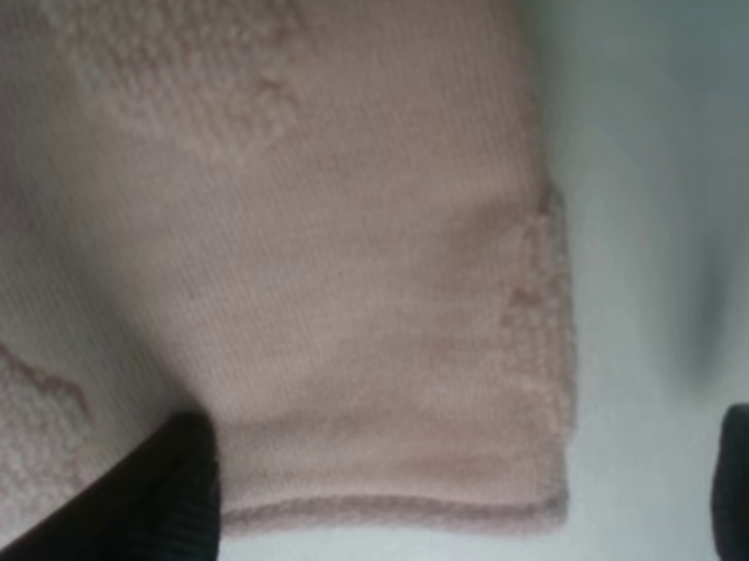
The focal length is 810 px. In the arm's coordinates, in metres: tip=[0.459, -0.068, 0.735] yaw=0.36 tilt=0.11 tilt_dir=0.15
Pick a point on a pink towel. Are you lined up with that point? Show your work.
Pink towel: pixel (280, 211)
Where the gripper would land: (453, 432)
Error right in the picture ≈ -0.023 m
Error up in the picture ≈ 0.039 m
Picture right, in the arm's axes = (cos(yaw), sin(yaw)) = (cos(0.36), sin(0.36)) = (0.936, 0.352)
Picture up, in the arm's axes = (-sin(yaw), cos(yaw)) = (-0.352, 0.936)
Move = error right × picture right + error up × picture up = -0.023 × (0.936, 0.352) + 0.039 × (-0.352, 0.936) = (-0.035, 0.028) m
Target = tip + move = (0.459, -0.068) + (-0.035, 0.028) = (0.424, -0.040) m
Distance to move = √((-0.035)² + 0.028²) = 0.045 m
Lined up (within 0.02 m)? 0.045 ≥ 0.02, so no
